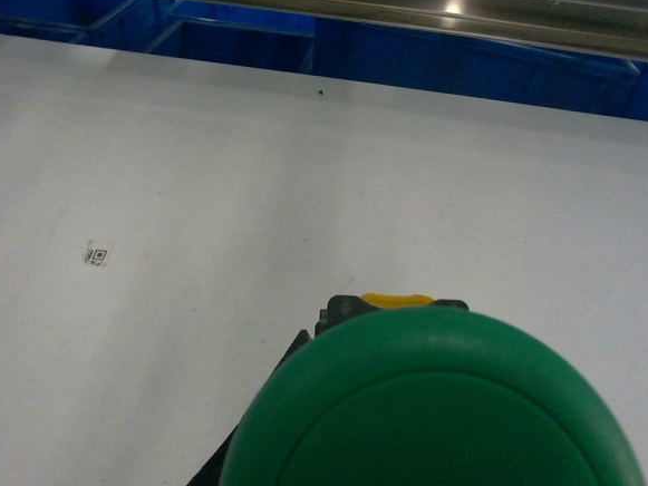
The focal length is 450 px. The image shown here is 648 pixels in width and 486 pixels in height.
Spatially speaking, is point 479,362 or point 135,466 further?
point 135,466

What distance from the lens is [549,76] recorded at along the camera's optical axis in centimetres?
63.6

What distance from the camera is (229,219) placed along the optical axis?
0.324 m

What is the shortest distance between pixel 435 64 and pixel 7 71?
0.515 m

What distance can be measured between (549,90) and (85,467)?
0.710 meters

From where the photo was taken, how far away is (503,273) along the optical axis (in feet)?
1.013

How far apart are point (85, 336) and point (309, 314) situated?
0.134m

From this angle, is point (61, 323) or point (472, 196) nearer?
point (61, 323)

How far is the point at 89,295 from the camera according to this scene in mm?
284

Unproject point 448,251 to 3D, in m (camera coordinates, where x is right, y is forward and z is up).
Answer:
(0.089, 0.317, -0.006)

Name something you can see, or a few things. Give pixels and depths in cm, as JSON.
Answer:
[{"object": "green button", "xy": [431, 415], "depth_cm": 6.2}]

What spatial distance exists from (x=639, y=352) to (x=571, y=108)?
505 mm

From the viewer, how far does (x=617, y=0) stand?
1.017ft

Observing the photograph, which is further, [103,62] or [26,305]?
[103,62]

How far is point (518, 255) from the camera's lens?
31.9 cm

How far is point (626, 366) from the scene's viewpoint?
27.3cm

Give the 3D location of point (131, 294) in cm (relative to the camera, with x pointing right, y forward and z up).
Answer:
(-12.2, 28.6, -3.3)

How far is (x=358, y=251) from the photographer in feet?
1.025
